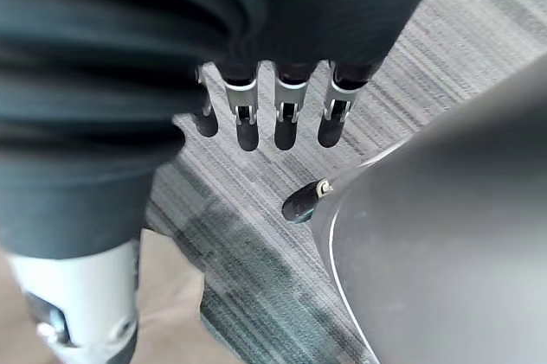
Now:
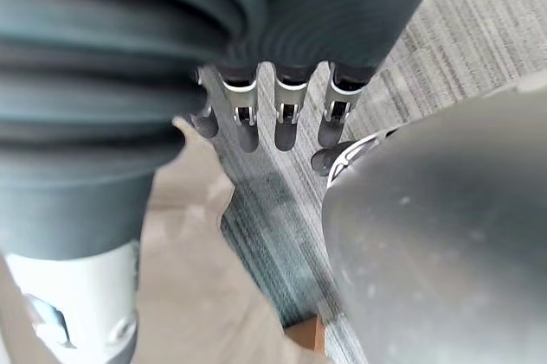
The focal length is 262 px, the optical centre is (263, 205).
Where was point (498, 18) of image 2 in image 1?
[410, 33]
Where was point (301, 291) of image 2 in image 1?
[317, 349]
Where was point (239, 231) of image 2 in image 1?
[233, 302]
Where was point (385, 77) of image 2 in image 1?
hidden
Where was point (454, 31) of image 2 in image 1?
hidden
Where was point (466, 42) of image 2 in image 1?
[388, 64]
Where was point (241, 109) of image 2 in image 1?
on the gripper
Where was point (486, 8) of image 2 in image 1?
hidden
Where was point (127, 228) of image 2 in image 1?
on the gripper
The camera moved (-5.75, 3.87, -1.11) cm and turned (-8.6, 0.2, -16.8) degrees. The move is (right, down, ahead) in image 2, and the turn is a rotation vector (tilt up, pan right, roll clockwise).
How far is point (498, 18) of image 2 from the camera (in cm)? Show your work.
Match in image 1: (410, 33)
Lens distortion: too large to triangulate
Estimated depth ≈ 50.2 cm
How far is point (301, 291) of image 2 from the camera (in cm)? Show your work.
Match in image 1: (317, 349)
Lens distortion: small
Corrected for the turn = (317, 349) rotated by (8.6, -0.2, 16.8) degrees = (277, 310)
Shift in x = 277 - 301 = -24 px
Pixels from centre = 277 - 263 = 14 px
Depth = (focal length * move right - pixels from centre * move ahead) / shift = (262 * (-5.75) - 14 * (-1.11)) / (-24) = (-1506.5 - (-15.54)) / (-24) = -1490.96 / (-24) = 62.1 cm
